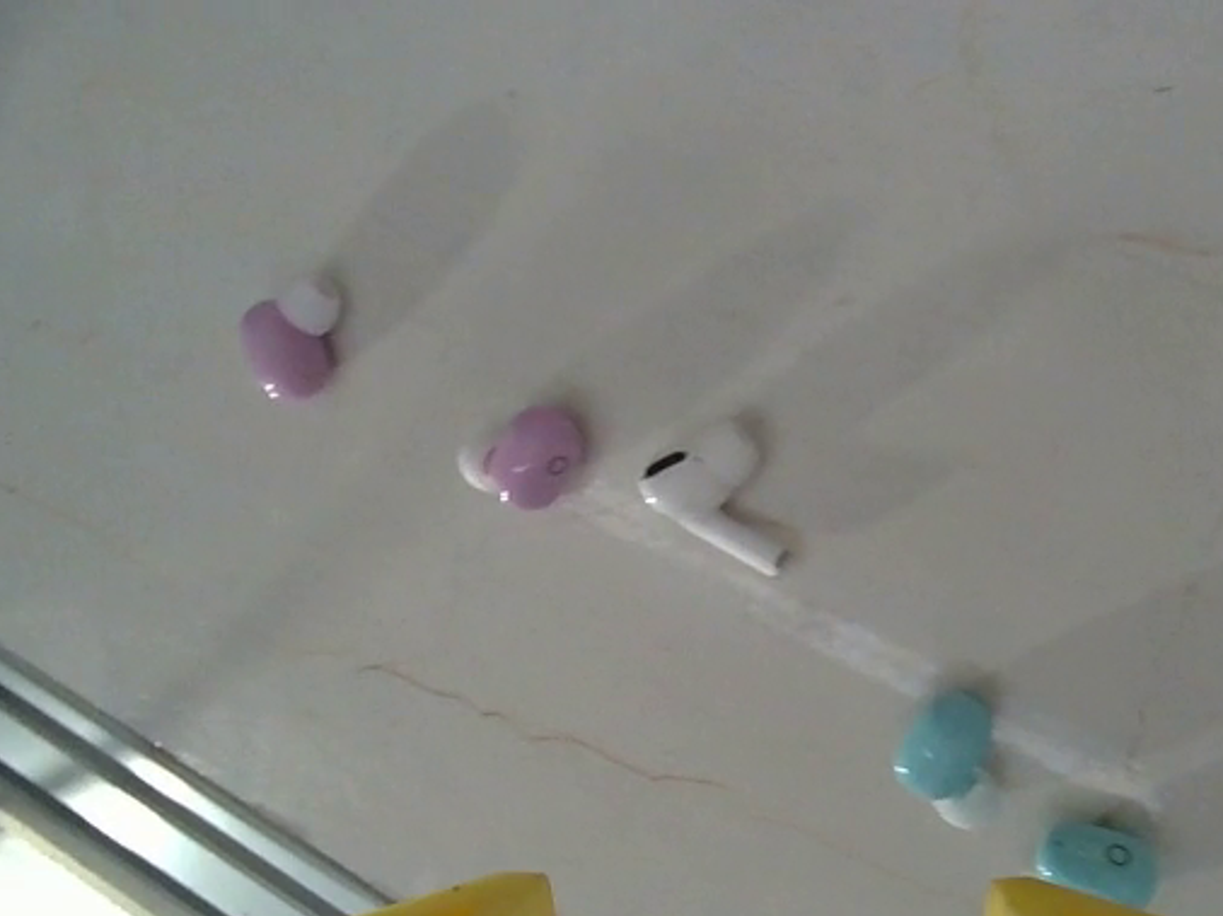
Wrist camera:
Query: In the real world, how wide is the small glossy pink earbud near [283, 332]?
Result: 1.9cm
